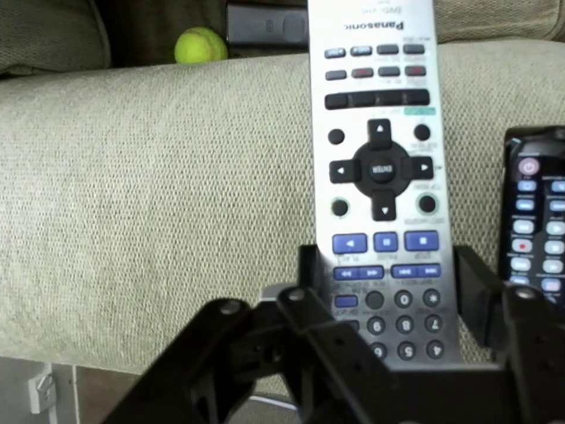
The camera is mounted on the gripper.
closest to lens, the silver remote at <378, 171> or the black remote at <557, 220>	The silver remote.
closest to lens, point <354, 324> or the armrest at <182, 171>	Point <354, 324>.
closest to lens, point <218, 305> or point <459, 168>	Point <218, 305>.
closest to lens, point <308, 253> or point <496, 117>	Point <308, 253>.
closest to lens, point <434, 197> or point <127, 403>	Point <127, 403>.
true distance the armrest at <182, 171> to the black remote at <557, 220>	0.224 m.
